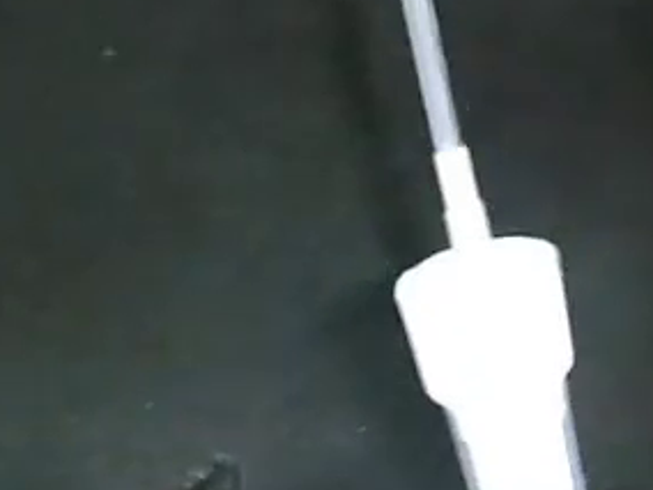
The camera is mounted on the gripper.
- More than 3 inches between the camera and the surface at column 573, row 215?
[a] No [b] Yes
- b
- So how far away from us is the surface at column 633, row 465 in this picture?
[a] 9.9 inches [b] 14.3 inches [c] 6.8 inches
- c
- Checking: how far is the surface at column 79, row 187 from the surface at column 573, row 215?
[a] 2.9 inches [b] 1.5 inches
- a
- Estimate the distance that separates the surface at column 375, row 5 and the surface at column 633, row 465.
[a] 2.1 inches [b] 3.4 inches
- b
